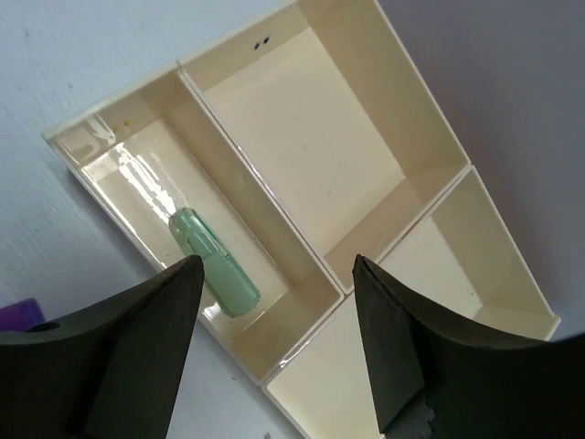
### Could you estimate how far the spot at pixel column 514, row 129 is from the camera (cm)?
26.3 centimetres

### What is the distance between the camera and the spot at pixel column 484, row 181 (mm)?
310 millimetres

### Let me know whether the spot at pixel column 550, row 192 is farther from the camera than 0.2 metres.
yes

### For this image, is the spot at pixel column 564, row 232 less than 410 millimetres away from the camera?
yes

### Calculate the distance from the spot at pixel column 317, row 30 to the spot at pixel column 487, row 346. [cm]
30.2 centimetres

